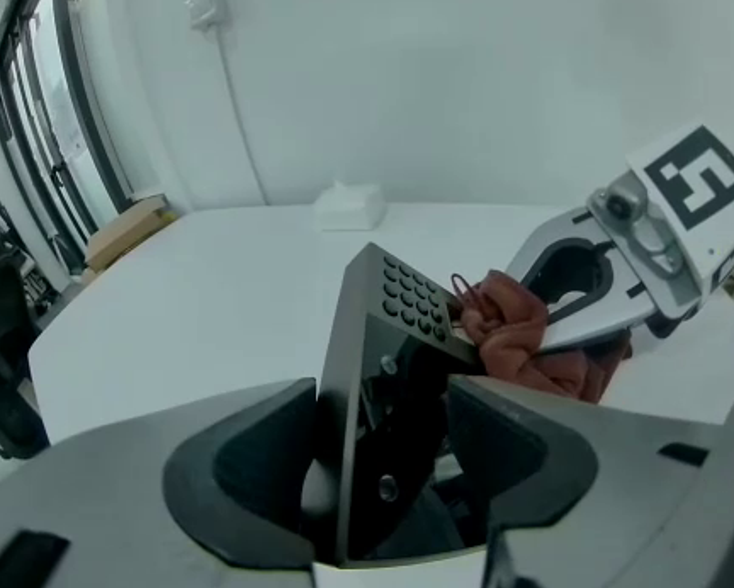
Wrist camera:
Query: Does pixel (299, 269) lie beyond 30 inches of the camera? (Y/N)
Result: N.
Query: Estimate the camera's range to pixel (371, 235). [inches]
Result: 16.0 inches.
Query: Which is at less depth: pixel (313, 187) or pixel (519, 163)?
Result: Pixel (519, 163).
